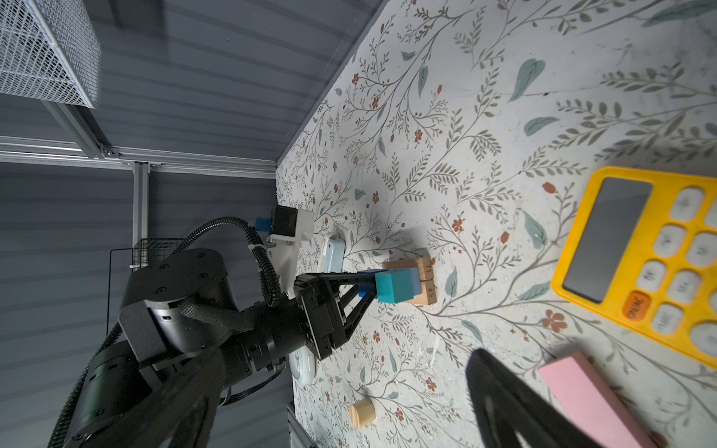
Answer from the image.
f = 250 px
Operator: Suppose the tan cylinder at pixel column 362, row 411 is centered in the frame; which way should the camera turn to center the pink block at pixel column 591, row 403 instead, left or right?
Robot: Right
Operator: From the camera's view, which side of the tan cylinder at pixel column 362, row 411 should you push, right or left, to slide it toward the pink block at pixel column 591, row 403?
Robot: Left
